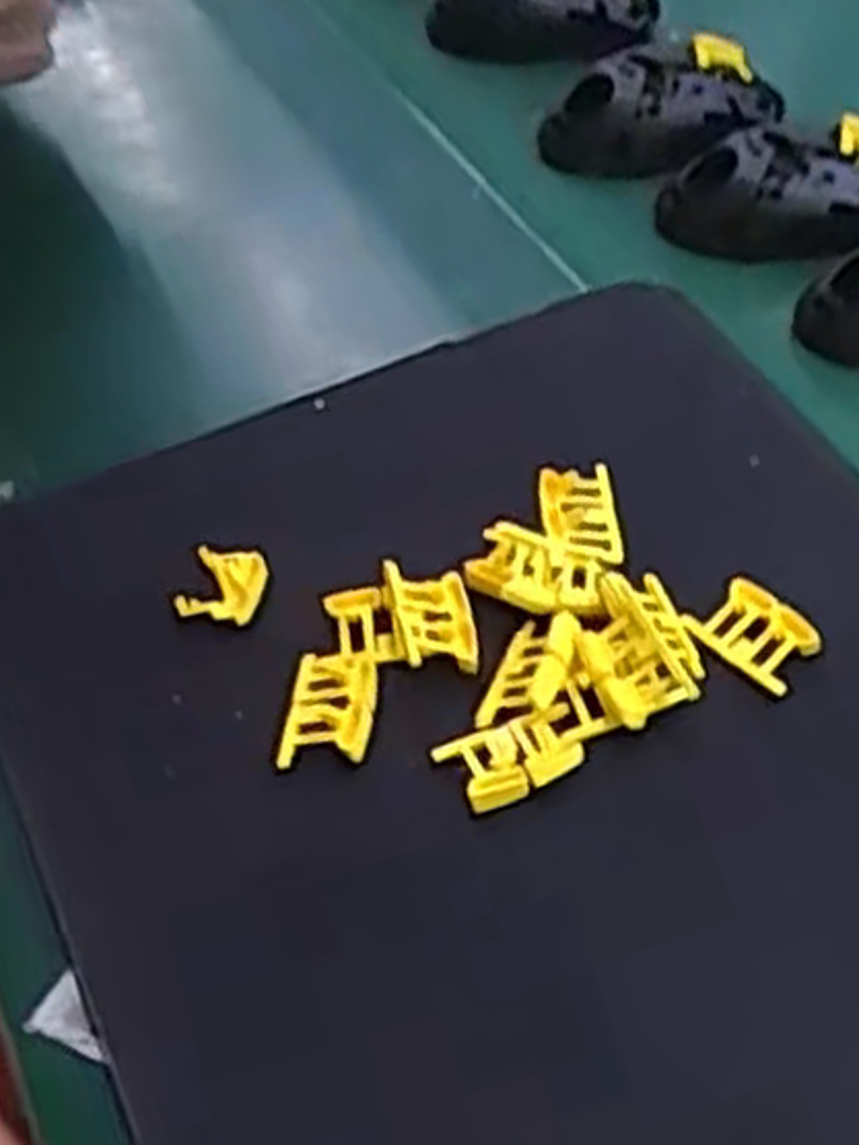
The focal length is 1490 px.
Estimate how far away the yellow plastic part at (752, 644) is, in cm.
48.3
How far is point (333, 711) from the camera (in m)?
0.463
